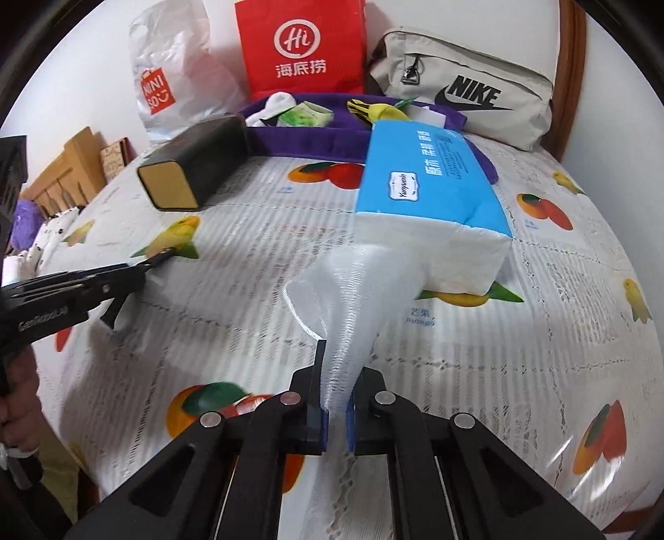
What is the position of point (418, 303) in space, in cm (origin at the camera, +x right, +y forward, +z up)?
(4.9, 14.9, -1.2)

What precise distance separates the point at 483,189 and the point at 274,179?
0.658 ft

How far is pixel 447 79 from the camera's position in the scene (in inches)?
11.48

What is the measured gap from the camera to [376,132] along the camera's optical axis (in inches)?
7.25

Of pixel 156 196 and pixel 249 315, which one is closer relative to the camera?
pixel 249 315

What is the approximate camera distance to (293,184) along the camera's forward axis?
9.41 inches

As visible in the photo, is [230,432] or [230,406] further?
[230,406]

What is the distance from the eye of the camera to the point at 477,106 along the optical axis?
0.303 meters

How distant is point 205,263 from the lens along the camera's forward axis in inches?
7.01

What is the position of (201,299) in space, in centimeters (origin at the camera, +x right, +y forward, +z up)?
(-9.3, 15.7, -1.1)

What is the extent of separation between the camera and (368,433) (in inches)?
2.65

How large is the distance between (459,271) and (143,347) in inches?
8.28

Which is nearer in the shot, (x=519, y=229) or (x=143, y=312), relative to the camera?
(x=143, y=312)

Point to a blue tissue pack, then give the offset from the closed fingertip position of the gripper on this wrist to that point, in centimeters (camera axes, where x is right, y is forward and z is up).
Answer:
(423, 187), offset (4.5, -0.3, 8.8)

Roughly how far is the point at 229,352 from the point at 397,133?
0.653 feet

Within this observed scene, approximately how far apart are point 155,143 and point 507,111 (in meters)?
0.725

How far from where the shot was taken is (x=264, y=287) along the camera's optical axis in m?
0.161

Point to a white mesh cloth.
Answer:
(353, 299)

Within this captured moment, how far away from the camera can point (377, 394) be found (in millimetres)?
80
